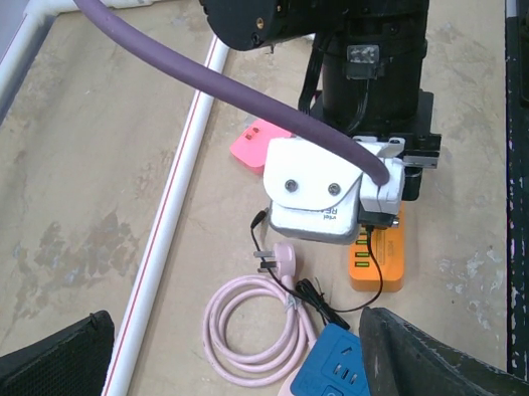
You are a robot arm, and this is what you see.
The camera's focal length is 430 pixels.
Ranked by vertical place in the image, with rank 1 nearest the top edge, which of the orange power strip at (388, 238) or the blue socket adapter at (329, 384) has the lower-numbered rank?
(A) the orange power strip
(B) the blue socket adapter
A
If the wrist camera were remounted upside down, on which side of the gripper would the orange power strip at (388, 238) show up in its photos, left or right?
(A) right
(B) left
B
Which way does the orange power strip at (388, 238) travel if it's shoved inward, toward the photo's middle, left or right?
(A) right
(B) left
B
Turn this photo upside down. Is the blue socket adapter at (329, 384) then to the left or right of the gripper?
(A) left
(B) right
A
Of the gripper's right or left sides in the wrist camera view, which one has the blue socket adapter at (329, 384)?
(A) left
(B) right
B
